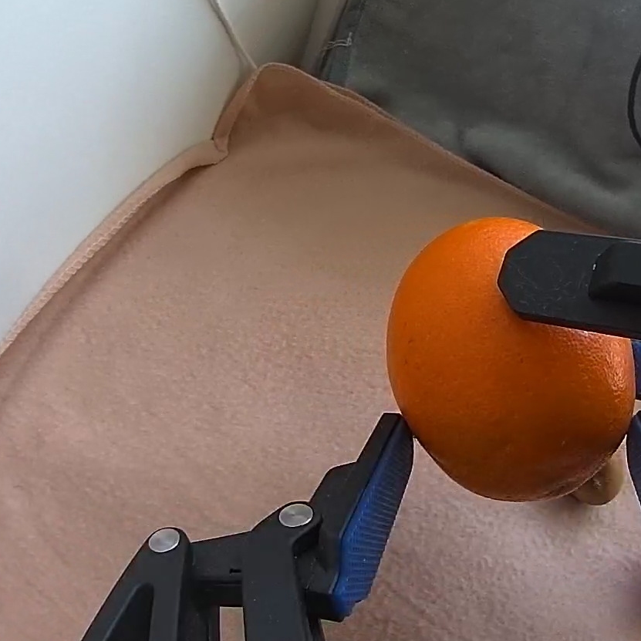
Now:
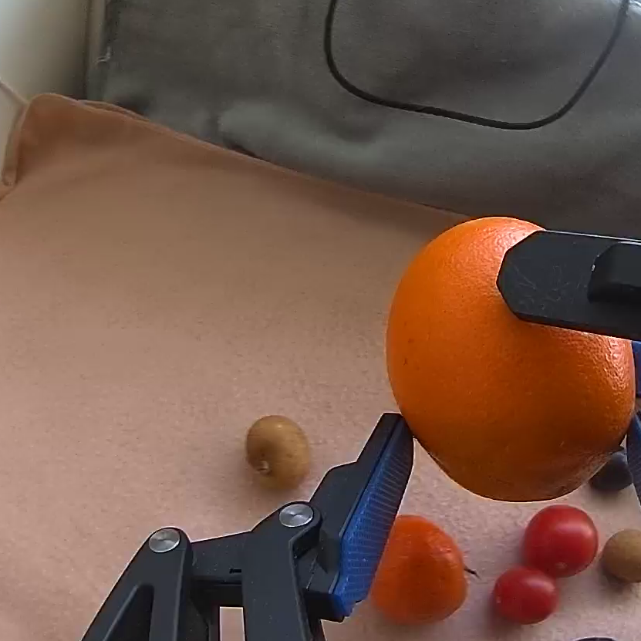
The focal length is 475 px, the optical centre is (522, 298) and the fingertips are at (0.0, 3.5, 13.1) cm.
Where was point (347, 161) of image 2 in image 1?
[599, 204]
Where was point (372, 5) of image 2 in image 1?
out of view
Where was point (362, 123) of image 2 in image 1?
[618, 173]
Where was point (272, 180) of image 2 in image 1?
[517, 206]
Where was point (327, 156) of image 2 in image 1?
[580, 196]
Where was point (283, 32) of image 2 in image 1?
[559, 71]
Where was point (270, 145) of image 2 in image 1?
[524, 174]
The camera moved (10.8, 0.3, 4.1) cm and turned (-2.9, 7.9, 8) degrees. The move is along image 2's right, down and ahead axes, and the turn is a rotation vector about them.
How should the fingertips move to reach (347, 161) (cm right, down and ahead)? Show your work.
Same point in image 1: (599, 204)
Lens distortion: too large to triangulate
Estimated depth ≈ 27.5 cm
Right of the camera ≈ -11.0 cm
Down from the camera ≈ -8.6 cm
Offset = (right, down, depth) - fingertips = (-11.0, -8.6, 27.5) - (0.0, 3.5, 13.1) = (-11.0, -12.1, 14.4) cm
Would the fingertips close on that exact spot? no
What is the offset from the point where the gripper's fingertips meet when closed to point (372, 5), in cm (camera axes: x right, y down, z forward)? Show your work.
Same point in image 1: out of view, so can't triangulate
Estimated depth ≈ 21.5 cm
Right of the camera ≈ -8.2 cm
Down from the camera ≈ -16.1 cm
Offset = (right, down, depth) - fingertips = (-8.2, -16.1, 21.5) - (0.0, 3.5, 13.1) = (-8.2, -19.6, 8.4) cm
Would the fingertips close on that exact spot? no
